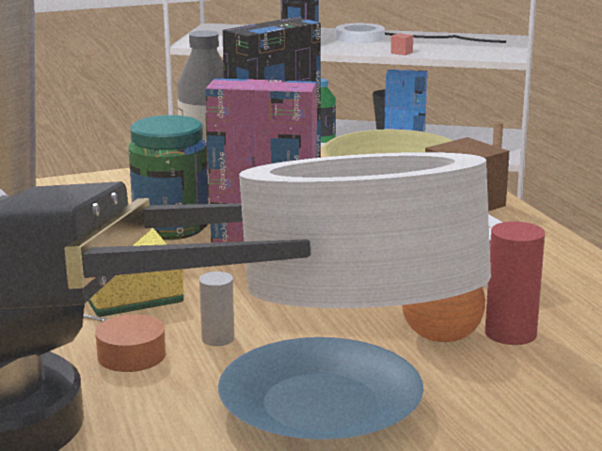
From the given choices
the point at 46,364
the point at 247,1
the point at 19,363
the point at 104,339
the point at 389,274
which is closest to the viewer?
the point at 389,274

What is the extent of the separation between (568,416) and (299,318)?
0.240 metres

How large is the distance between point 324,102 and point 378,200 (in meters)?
2.249

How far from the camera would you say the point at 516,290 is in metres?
0.860

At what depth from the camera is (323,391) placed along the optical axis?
0.804 meters

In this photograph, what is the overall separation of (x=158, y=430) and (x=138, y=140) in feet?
1.184

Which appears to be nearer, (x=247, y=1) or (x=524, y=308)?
(x=524, y=308)

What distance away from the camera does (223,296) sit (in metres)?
0.863

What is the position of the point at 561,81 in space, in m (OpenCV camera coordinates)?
(0.956, -0.531, 4.195)

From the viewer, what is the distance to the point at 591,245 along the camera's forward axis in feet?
3.482

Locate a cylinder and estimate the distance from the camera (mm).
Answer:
(216,308), 866 mm

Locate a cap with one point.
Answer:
(130, 343)

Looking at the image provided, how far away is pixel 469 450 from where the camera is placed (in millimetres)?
741

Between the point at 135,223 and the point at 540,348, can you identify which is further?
the point at 540,348

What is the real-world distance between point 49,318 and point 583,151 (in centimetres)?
288.6

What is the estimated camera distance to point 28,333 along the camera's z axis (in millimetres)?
712

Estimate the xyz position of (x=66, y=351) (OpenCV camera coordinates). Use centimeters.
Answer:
(-17.9, 9.6, 87.0)

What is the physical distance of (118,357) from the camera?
2.743 feet

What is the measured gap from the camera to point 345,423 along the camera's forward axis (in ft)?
2.509
